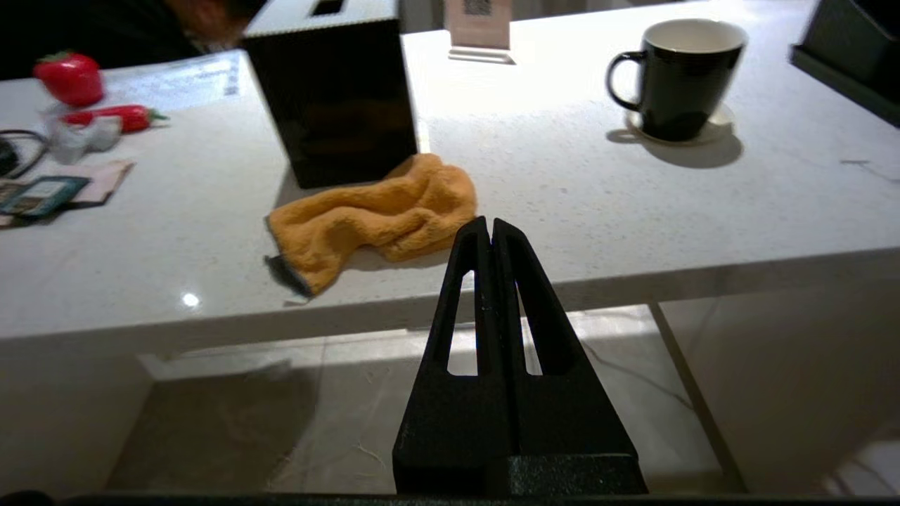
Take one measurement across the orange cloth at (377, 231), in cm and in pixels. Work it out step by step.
Actual size ≈ 6.9 cm
Edges: (360, 185), (389, 261)
Size in pixels = sqrt((389 - 360)^2 + (261 - 185)^2) = 81 px
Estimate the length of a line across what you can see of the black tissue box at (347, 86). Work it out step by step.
Actual size ≈ 12.5 cm
Edges: (265, 100), (407, 77)
Size in pixels = sqrt((407 - 265)^2 + (100 - 77)^2) = 144 px
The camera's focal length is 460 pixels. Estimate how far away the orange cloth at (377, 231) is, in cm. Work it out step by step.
Depth = focal length * actual size / size in pixels = 460 * 6.9 / 81 = 39.2 cm
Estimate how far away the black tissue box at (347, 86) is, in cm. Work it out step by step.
Depth = focal length * actual size / size in pixels = 460 * 12.5 / 144 = 39.9 cm
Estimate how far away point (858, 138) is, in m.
0.44
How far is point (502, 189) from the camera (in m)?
0.44
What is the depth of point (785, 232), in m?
0.37
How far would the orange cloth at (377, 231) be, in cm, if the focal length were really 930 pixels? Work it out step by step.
Depth = focal length * actual size / size in pixels = 930 * 6.9 / 81 = 79.2 cm
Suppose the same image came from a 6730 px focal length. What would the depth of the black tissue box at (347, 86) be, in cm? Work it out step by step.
Depth = focal length * actual size / size in pixels = 6730 * 12.5 / 144 = 584.2 cm
